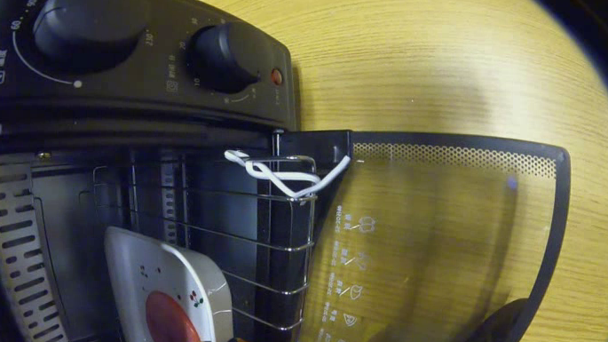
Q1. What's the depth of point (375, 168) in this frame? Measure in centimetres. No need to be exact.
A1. It's roughly 16 centimetres from the lens.

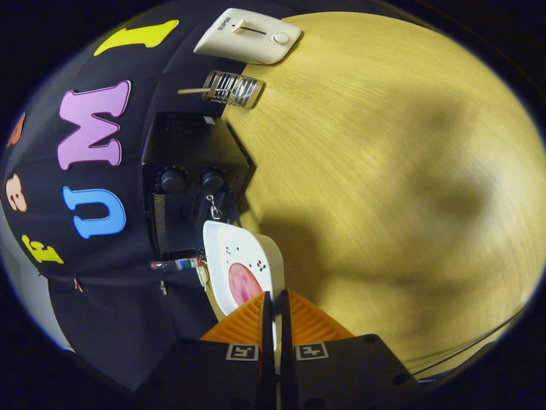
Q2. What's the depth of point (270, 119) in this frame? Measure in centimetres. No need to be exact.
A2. It's roughly 28 centimetres from the lens.

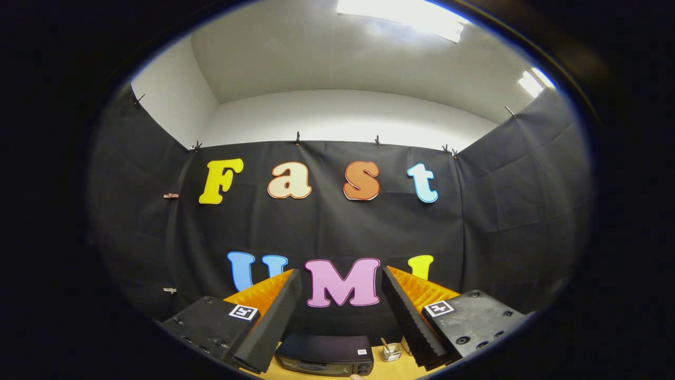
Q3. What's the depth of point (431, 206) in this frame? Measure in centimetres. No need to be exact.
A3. It's roughly 83 centimetres from the lens.

